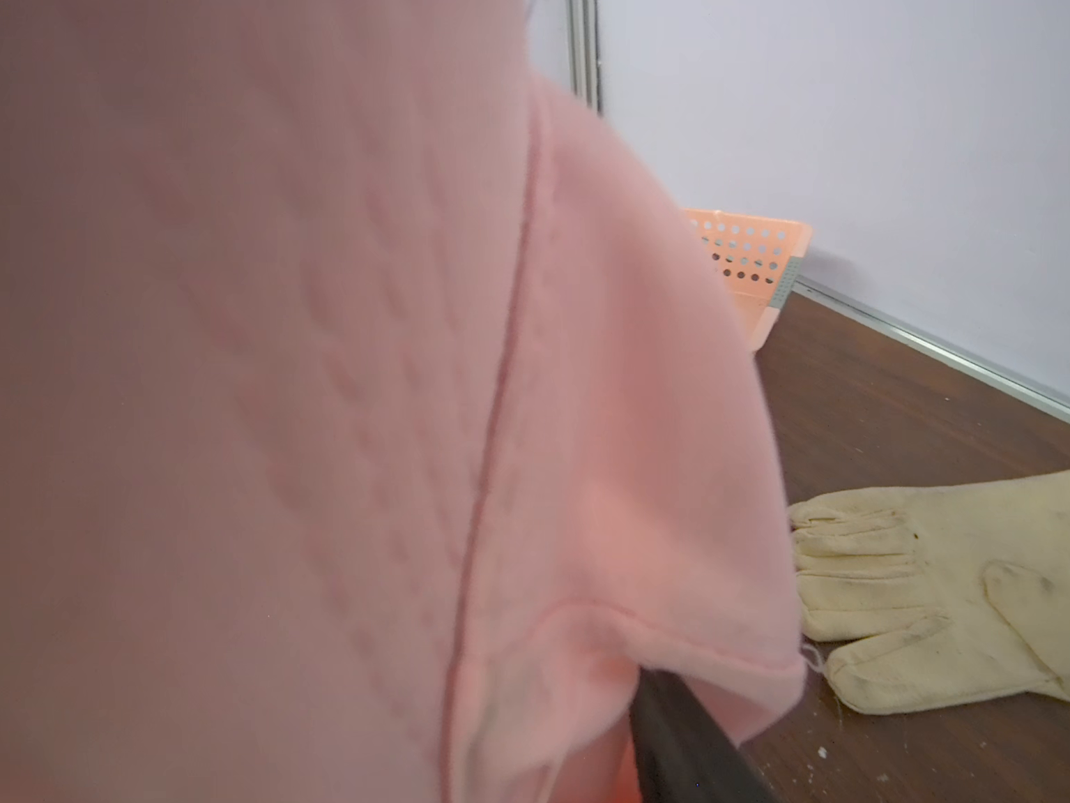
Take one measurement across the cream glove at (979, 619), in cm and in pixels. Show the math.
Physical span ≈ 14.1 cm
Edges: (966, 485), (988, 698)
Apparent span = √((988 - 966)² + (698 - 485)²) = 214 px
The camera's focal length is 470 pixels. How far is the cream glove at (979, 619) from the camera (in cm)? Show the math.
Depth = focal length × physical span / apparent span = 470 × 14.1 / 214 = 31.0 cm
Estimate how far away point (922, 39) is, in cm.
36.1
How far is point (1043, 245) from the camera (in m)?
0.35
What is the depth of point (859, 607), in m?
0.30
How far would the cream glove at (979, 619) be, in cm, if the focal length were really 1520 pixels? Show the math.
Depth = focal length × physical span / apparent span = 1520 × 14.1 / 214 = 100.1 cm
